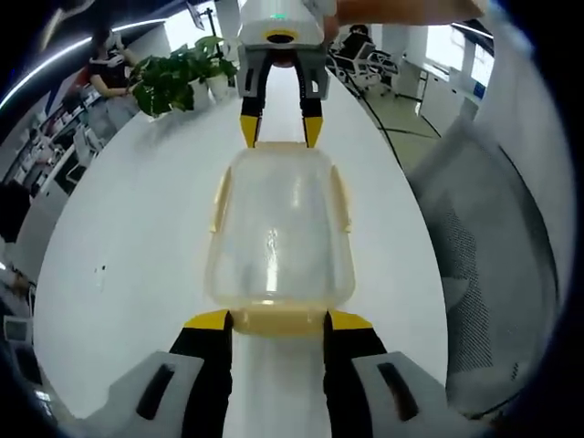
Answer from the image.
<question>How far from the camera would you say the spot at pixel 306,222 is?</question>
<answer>Looks like 205 mm.</answer>
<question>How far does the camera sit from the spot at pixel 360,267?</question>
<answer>229 mm, roughly.</answer>
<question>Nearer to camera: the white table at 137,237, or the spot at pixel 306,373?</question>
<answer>The spot at pixel 306,373 is closest.</answer>
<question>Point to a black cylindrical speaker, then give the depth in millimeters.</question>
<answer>I can't find the black cylindrical speaker in this picture.</answer>
